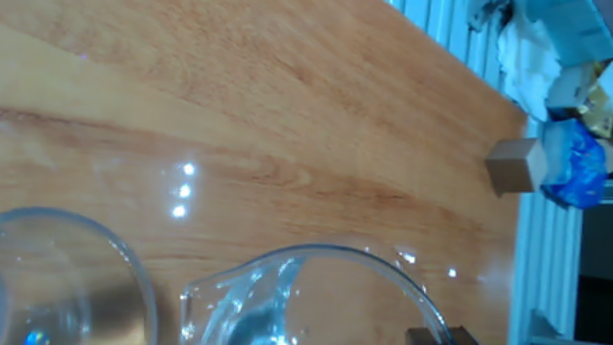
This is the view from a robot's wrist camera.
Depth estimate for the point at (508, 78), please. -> 79.9 centimeters
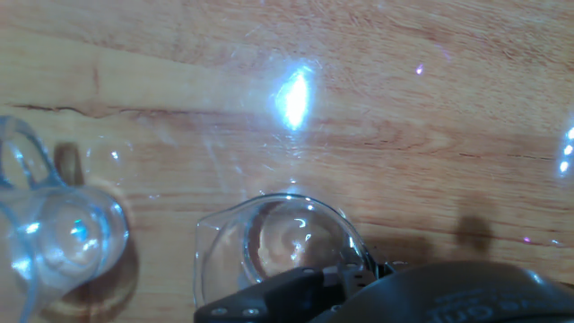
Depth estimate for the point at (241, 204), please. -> 31.1 centimeters
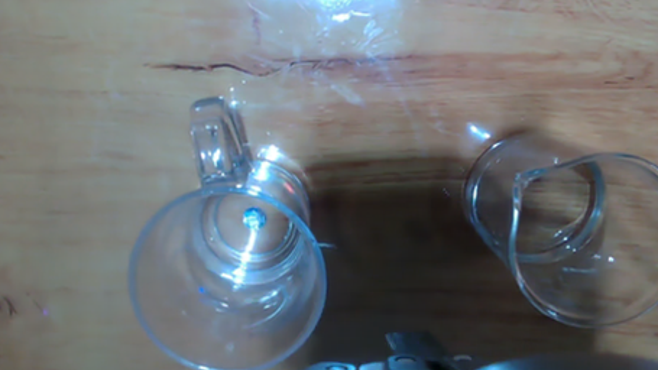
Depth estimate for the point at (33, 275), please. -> 43.3 centimeters
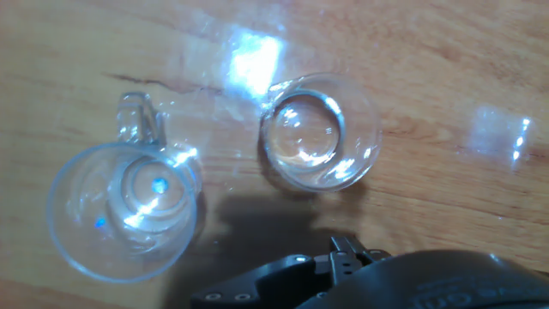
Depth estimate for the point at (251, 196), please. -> 38.6 centimeters
